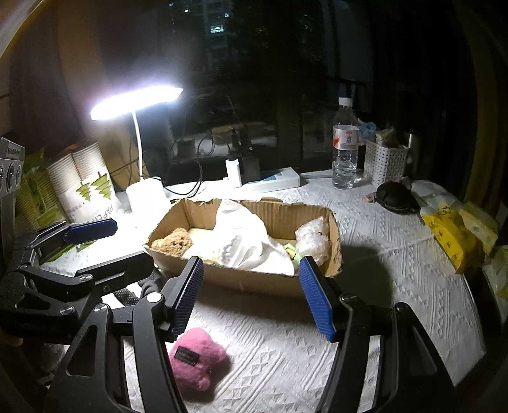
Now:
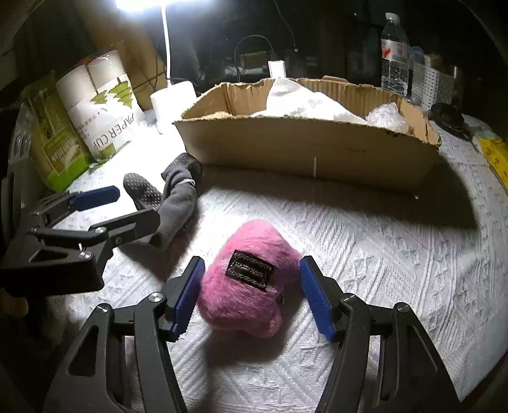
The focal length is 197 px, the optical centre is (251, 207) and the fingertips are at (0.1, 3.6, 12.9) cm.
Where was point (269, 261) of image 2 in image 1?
[196, 352]
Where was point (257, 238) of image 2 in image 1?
[191, 340]
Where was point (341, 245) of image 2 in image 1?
[253, 342]
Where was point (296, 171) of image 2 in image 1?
[230, 287]
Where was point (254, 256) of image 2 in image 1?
[188, 349]
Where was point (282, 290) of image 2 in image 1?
[209, 367]
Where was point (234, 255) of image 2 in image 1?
[178, 348]
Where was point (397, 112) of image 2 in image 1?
[321, 229]
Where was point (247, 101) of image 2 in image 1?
[201, 214]
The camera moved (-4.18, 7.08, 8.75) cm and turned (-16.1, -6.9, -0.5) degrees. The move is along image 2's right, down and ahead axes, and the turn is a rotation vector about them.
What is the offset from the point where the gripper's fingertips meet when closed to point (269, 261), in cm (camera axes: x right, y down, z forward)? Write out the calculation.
In image 1: (196, 352)
Lens distortion: too large to triangulate
Depth ≈ 10.9 cm
Right of the camera = (x − centre x) × depth / focal length = (269 − 251) × 10.9 / 197 = 1.0 cm
Down from the camera = (y − centre y) × depth / focal length = (261 − 207) × 10.9 / 197 = 3.0 cm
From the fingertips = (right, down, depth) − fingertips = (1.0, 3.0, 10.9) − (0.1, 3.6, 12.9) = (0.9, -0.6, -2.0) cm
Between the fingers? maybe
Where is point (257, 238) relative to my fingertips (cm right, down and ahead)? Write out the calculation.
In image 1: (191, 340)
Lens distortion: too large to triangulate
Depth ≈ 11.8 cm
Right of the camera = (x − centre x) × depth / focal length = (257 − 251) × 11.8 / 197 = 0.4 cm
Down from the camera = (y − centre y) × depth / focal length = (238 − 207) × 11.8 / 197 = 1.9 cm
From the fingertips = (right, down, depth) − fingertips = (0.4, 1.9, 11.8) − (0.1, 3.6, 12.9) = (0.3, -1.7, -1.1) cm
Between the fingers? no
